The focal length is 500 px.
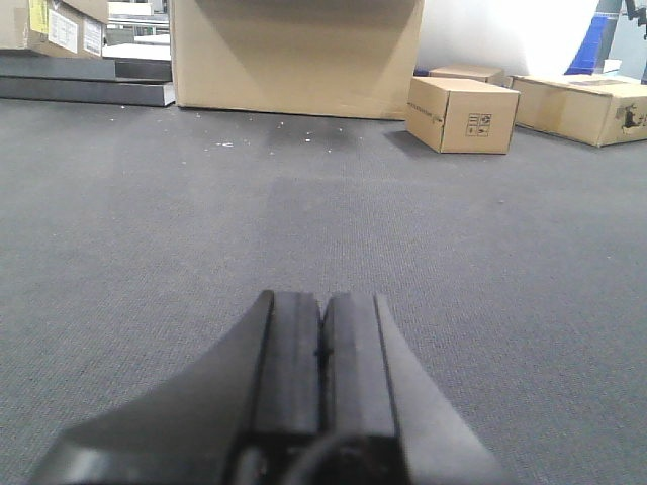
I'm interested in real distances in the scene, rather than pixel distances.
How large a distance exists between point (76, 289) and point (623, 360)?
1.242ft

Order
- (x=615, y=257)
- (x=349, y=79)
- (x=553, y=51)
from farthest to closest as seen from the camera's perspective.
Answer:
1. (x=553, y=51)
2. (x=349, y=79)
3. (x=615, y=257)

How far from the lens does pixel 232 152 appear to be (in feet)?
2.30

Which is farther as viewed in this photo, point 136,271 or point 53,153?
point 53,153

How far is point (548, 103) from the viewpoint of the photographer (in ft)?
2.97

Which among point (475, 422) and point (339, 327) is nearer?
point (339, 327)

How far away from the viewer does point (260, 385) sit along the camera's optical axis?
88 millimetres

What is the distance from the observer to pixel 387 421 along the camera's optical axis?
0.08 metres

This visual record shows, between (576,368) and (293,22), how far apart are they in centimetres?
73.6

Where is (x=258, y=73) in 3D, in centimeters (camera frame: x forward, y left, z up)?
(90.1, 9.5, 26.5)

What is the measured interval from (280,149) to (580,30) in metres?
0.91

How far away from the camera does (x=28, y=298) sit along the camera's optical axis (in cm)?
35.3

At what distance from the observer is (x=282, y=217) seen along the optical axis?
50.6cm

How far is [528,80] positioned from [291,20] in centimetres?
44.8

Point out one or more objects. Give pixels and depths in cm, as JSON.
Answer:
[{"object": "large cardboard box", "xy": [295, 56], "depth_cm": 89.6}]

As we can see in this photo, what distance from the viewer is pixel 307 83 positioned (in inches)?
36.04

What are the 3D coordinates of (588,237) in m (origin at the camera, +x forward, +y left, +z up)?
(0.504, -0.278, -0.017)

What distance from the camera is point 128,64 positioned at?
96.4cm
